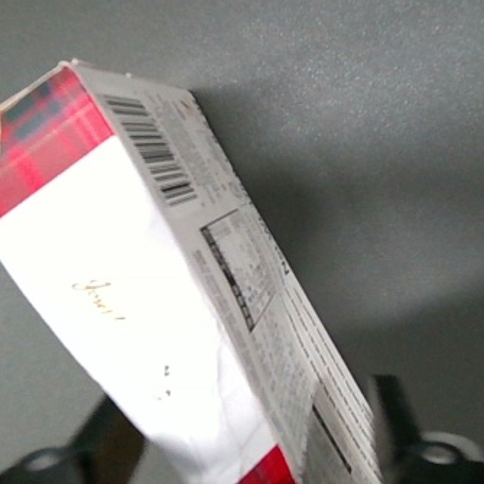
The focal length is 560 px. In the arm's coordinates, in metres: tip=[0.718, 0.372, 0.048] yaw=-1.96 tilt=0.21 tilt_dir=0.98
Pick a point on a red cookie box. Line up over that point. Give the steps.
Red cookie box: at (161, 292)
Where the gripper would land: (251, 390)
Gap right in the picture ≈ -0.004 m
Gap up in the picture ≈ 0.042 m
Picture right, in the arm's axes = (cos(yaw), sin(yaw)) = (cos(-1.96), sin(-1.96)) = (-0.379, -0.925)
Picture up, in the arm's axes = (-sin(yaw), cos(yaw)) = (0.925, -0.379)
Move = gap right * picture right + gap up * picture up = -0.004 * (-0.379, -0.925) + 0.042 * (0.925, -0.379) = (0.040, -0.012) m
New position = tip + move = (0.718, 0.372) + (0.040, -0.012) = (0.758, 0.360) m
Distance to move = sqrt(0.040^2 + (-0.012)^2) = 0.042 m
Lined up before the move (within 0.02 m)? 0.042 >= 0.02, so no
